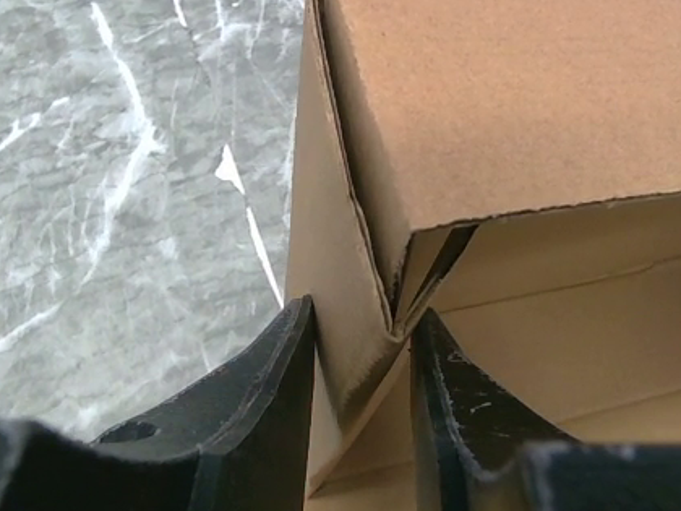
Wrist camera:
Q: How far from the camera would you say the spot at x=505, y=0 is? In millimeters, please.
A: 108mm
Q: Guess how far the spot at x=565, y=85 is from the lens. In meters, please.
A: 0.099m
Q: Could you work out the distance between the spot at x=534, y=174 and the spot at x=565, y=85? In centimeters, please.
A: 2.1cm
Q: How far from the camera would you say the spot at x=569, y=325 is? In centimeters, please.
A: 27.7cm
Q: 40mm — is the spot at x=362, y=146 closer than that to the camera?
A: No
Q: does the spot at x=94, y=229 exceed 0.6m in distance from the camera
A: No
